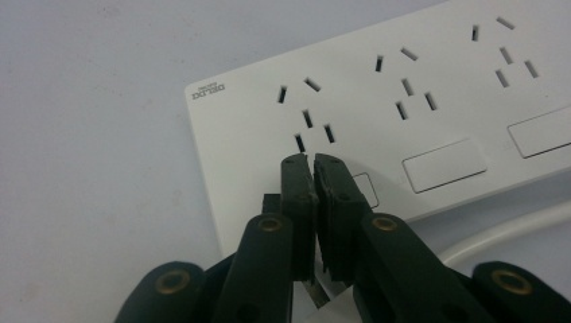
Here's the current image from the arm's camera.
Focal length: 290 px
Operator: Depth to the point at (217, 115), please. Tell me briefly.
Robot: The distance between the lens and the point at (217, 115) is 12.7 centimeters.
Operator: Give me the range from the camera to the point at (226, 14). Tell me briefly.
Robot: The distance between the lens and the point at (226, 14) is 16.9 centimeters.
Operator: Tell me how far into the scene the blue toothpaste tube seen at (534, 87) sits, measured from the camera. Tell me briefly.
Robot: This image doesn't seem to have a blue toothpaste tube in it.
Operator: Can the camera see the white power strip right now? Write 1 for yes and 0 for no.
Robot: 1
